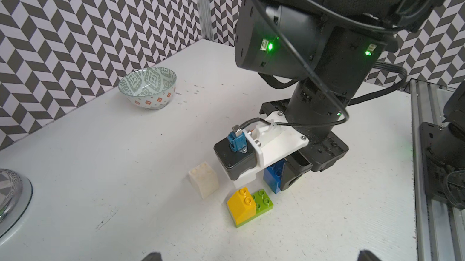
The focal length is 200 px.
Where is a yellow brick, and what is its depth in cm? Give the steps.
Pixel: (241, 202)
Opposite edges: (233, 194), (248, 218)
Apparent span = √((248 - 233)² + (218 - 194)²) = 28 px
True span ≈ 3.7 cm
Depth = focal length · true span / apparent span = 200 · 3.7 / 28 = 26.4 cm
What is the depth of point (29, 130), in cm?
39.3
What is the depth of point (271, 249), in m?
0.265
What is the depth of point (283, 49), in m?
0.152
